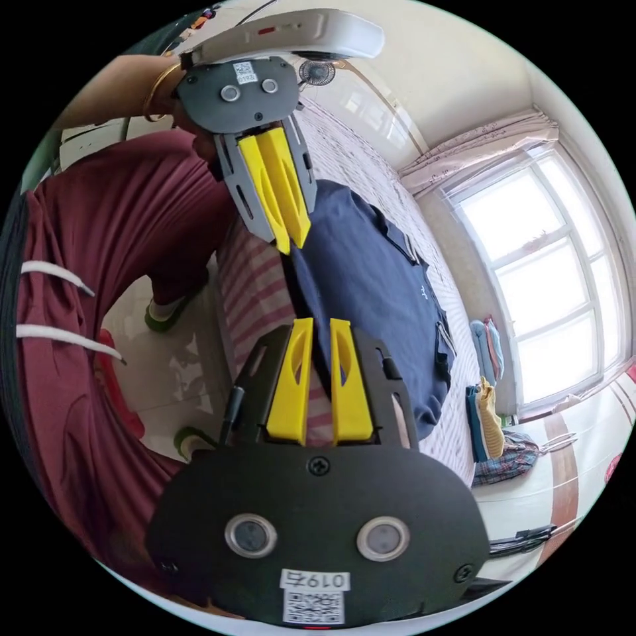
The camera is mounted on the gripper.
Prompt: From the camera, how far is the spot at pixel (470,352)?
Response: Roughly 122.7 cm

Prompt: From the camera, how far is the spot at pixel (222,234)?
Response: Roughly 38.5 cm

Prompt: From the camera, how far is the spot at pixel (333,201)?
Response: Roughly 35.6 cm

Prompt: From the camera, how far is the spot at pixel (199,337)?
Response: Roughly 77.1 cm

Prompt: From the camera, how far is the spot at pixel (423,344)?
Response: Roughly 48.2 cm

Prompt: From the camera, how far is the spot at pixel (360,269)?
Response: Roughly 34.5 cm

